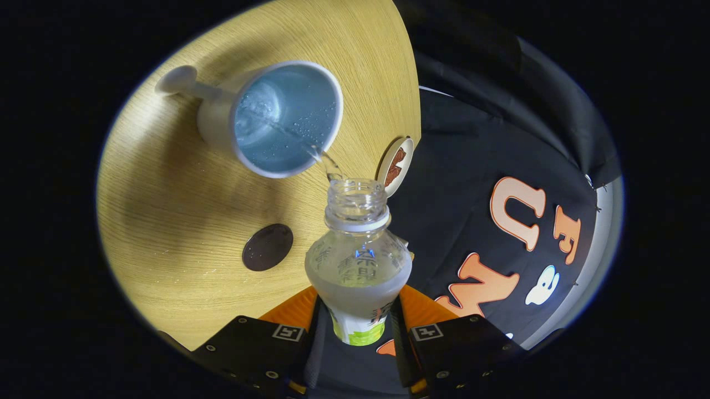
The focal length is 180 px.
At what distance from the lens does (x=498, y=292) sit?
450 mm

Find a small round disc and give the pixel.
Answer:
(395, 166)

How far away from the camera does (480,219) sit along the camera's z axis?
0.562m

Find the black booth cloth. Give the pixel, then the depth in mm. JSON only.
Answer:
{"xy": [471, 166], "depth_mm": 631}

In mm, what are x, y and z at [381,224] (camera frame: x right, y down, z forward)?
(10, 10, 89)

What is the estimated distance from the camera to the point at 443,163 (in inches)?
26.42

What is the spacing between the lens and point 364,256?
0.292 ft

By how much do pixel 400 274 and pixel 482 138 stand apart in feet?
2.885

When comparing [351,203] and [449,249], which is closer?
[351,203]

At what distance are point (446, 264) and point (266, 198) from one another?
1.907 feet

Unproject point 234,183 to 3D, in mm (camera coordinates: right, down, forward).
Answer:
(-146, -31, 173)

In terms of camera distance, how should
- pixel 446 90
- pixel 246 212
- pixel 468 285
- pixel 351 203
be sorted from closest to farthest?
1. pixel 351 203
2. pixel 246 212
3. pixel 468 285
4. pixel 446 90

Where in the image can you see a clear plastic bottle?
(358, 260)

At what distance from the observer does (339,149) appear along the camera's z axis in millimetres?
322

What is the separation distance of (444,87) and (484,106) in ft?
0.727

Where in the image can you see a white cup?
[277, 119]

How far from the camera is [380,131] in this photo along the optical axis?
41.0 cm

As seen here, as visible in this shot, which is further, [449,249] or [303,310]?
[449,249]

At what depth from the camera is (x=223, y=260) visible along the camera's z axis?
19.6 cm

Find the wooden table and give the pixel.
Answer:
(166,194)

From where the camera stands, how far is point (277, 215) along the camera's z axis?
0.265 metres

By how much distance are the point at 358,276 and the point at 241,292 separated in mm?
319

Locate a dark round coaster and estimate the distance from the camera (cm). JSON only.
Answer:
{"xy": [267, 247], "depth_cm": 27.5}
